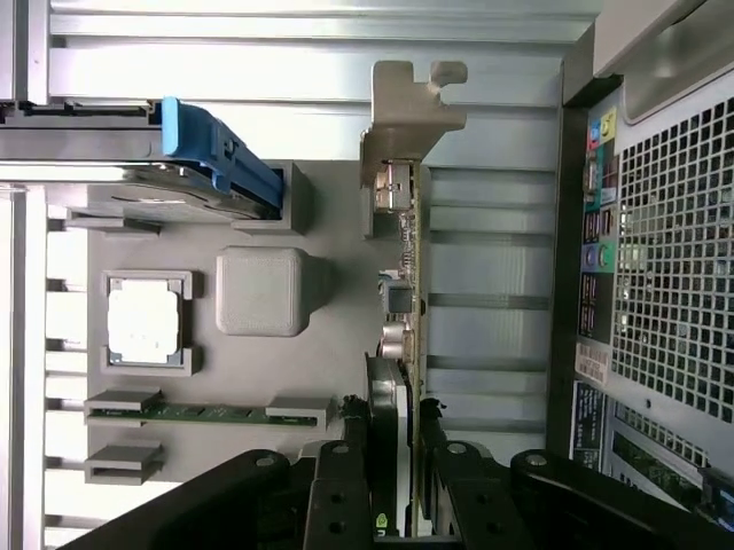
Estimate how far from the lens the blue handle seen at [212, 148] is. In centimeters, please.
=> Around 13.9cm.
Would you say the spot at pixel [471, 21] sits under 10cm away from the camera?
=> Nope.
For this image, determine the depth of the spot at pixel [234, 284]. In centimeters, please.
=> Around 14.4cm.
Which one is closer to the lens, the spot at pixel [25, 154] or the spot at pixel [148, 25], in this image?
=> The spot at pixel [25, 154].
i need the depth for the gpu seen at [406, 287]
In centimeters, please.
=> Around 15.1cm.
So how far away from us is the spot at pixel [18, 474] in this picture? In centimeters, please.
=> Around 30.5cm.
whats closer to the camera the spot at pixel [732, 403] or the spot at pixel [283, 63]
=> The spot at pixel [732, 403].
